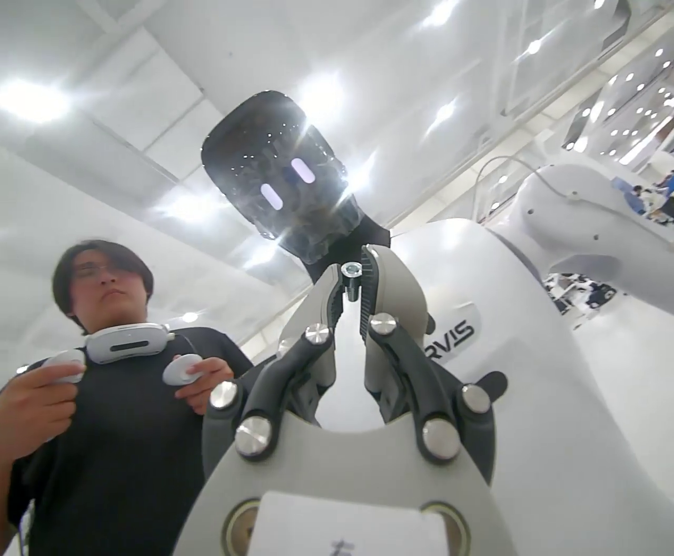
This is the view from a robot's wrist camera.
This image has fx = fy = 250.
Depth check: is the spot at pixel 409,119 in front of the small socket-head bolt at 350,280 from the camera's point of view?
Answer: no
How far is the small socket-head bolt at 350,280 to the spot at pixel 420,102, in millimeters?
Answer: 4336 mm
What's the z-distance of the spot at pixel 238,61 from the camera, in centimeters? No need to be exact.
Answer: 221 cm
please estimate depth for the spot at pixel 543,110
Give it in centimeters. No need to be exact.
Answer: 446 cm
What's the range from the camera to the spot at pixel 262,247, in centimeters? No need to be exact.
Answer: 418 cm
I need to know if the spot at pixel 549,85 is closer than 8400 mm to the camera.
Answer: yes
